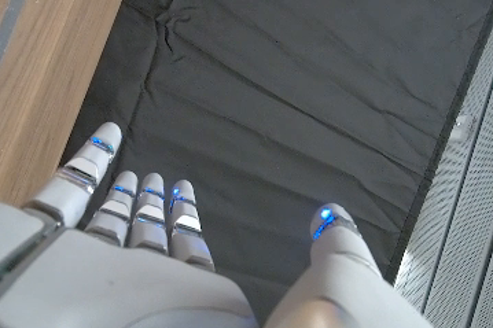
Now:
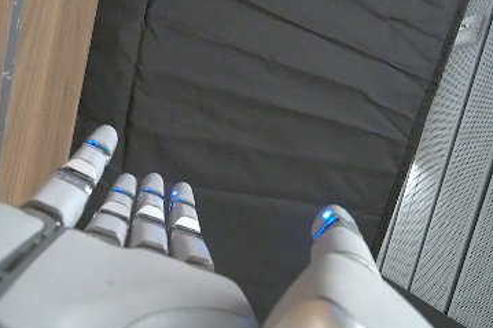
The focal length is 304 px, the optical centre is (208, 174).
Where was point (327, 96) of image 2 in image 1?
[320, 178]
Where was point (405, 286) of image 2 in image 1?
out of view
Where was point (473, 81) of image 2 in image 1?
[465, 177]
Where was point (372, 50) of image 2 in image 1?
[367, 139]
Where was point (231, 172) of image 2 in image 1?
[215, 244]
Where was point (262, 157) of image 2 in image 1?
[250, 232]
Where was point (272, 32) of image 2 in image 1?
[270, 110]
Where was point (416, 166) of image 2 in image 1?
[409, 254]
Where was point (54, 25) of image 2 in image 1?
[38, 85]
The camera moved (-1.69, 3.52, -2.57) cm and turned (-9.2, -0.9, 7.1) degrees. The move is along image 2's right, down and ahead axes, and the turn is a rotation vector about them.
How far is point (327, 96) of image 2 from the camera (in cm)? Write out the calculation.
Same point in image 1: (320, 178)
Lens distortion: small, but non-square pixels can throw off triangulation
Estimated depth ≈ 74.7 cm
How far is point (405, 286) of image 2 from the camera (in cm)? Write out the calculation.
Same point in image 1: out of view, so can't triangulate
Estimated depth ≈ 156.0 cm
